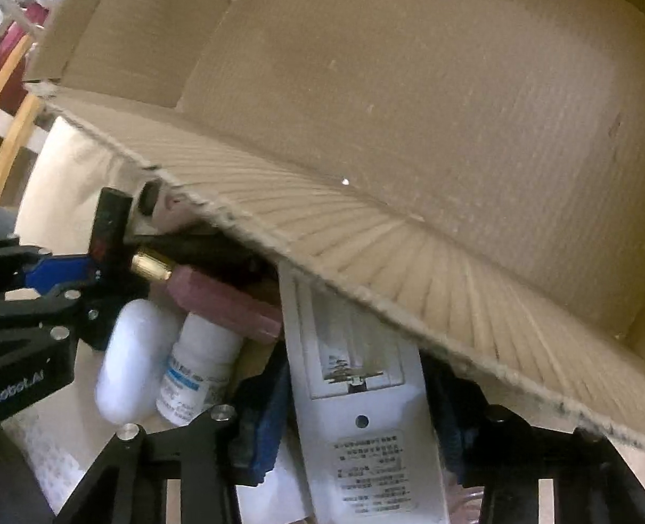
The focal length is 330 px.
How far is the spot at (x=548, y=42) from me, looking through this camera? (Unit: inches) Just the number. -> 3.2
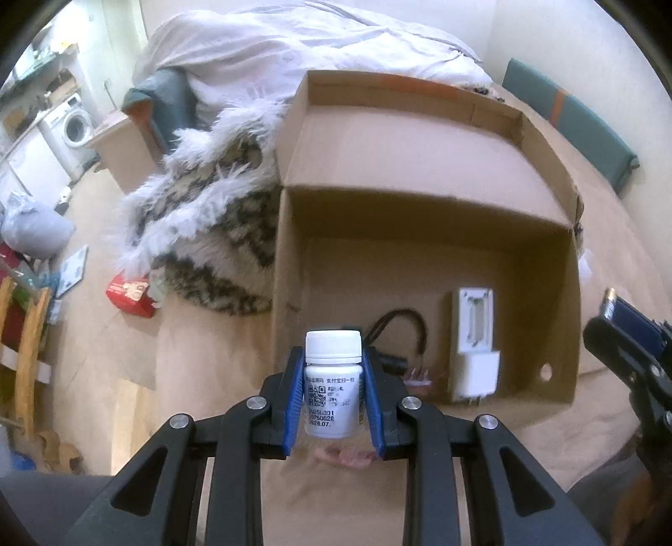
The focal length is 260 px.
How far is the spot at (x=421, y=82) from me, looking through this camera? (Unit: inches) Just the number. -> 9.0
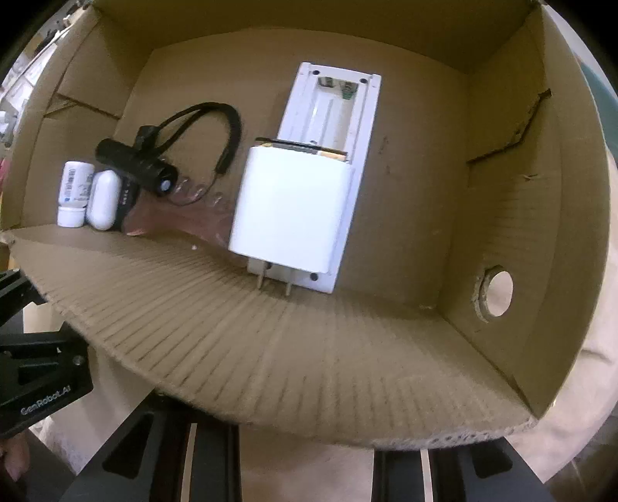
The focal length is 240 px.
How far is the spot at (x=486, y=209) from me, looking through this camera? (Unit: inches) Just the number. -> 3.6
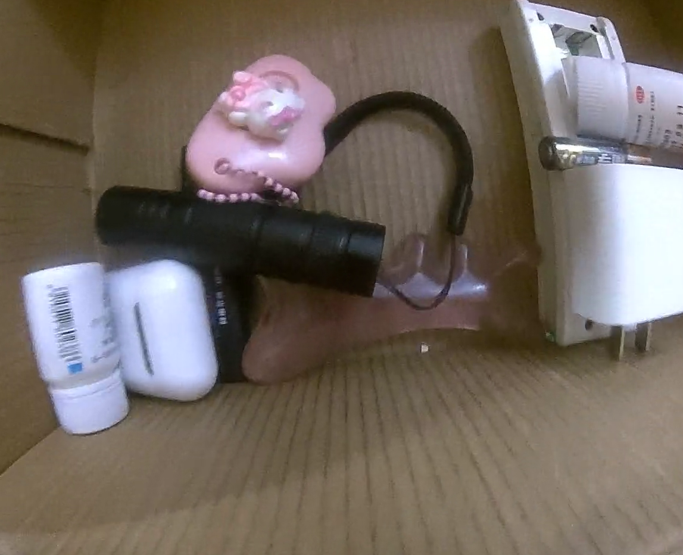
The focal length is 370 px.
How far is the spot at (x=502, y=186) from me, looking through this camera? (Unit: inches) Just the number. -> 4.5
